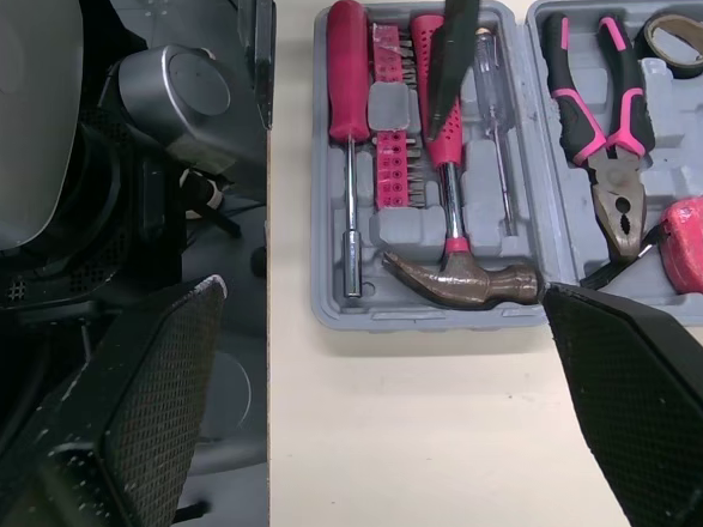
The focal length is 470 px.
<question>Does the spot at pixel (x=316, y=47) or the spot at pixel (x=437, y=313) sit farther from the camera? Reply in plain English.</question>
<answer>The spot at pixel (x=316, y=47) sits farther back.</answer>
<question>From this vantage point, how far off is the spot at pixel (x=279, y=158)? Roughly is fine. Reply in plain English.</question>
<answer>The spot at pixel (x=279, y=158) sits about 27 centimetres away.</answer>
<question>Camera-to-spot at pixel (x=440, y=144) range? Roughly is fine. Reply in plain English.</question>
<answer>Its depth is about 25 centimetres.</answer>
<question>What is the depth value of the spot at pixel (x=660, y=104)? Roughly is fine. Reply in plain English.</question>
<answer>It's about 25 centimetres away.</answer>
